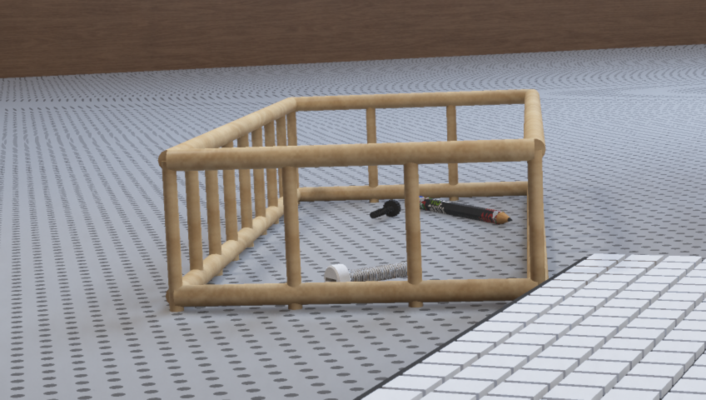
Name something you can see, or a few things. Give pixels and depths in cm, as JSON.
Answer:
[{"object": "bolt", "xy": [365, 274], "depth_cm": 80.9}]

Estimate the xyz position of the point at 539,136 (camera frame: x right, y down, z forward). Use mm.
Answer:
(91, -31, 768)

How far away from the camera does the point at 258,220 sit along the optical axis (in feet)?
3.30

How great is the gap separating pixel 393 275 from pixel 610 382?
0.964 feet

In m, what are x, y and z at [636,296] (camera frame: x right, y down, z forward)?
(0.123, 0.042, 0.679)

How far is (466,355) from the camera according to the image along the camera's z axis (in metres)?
0.58

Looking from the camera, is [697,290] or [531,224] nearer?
[697,290]

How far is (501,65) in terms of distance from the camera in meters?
3.40

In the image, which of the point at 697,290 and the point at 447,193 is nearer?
the point at 697,290

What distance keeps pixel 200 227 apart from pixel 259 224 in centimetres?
17.5

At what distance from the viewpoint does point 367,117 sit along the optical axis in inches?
45.59

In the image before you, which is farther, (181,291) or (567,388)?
(181,291)

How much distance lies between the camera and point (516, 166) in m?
1.38

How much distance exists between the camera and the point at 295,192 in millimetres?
763

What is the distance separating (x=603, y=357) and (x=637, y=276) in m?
0.17

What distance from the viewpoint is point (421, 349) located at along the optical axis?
2.198ft

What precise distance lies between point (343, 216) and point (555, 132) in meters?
0.64

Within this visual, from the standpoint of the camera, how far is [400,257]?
0.91m
